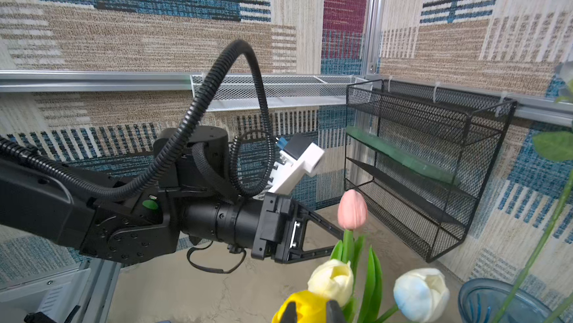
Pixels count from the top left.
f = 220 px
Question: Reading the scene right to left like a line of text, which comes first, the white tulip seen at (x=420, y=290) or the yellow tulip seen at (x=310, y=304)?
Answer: the white tulip

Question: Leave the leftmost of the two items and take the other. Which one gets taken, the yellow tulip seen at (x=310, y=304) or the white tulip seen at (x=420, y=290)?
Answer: the white tulip

